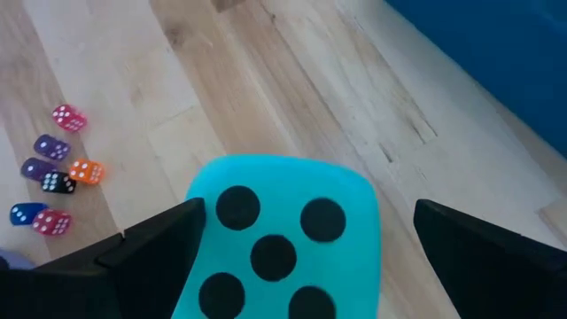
- Rotate this image 180 degrees: would the red die seen at x=69, y=119 then appear lower than the turquoise die seen at x=315, y=261?
= yes
- Starting from the middle of the photo, should the arm slide right or left to avoid the red die seen at x=69, y=119?
= right
- Would turning the camera to the right make the red die seen at x=69, y=119 drift toward the edge of the frame?
= yes
- If you scanned the image starting at its left edge, which would you reach last, the purple die seen at x=51, y=147 or the turquoise die seen at x=315, y=261?
= the turquoise die
- If this image were projected onto a thin translucent screen, which side of the turquoise die seen at x=315, y=261 would the purple die seen at x=51, y=147 seem to be on, left or right, to someone standing beside the projector?
= left
- If a flash went off at the camera, which object would its light reach first, the purple die seen at x=51, y=147 or the turquoise die seen at x=315, y=261?
= the turquoise die
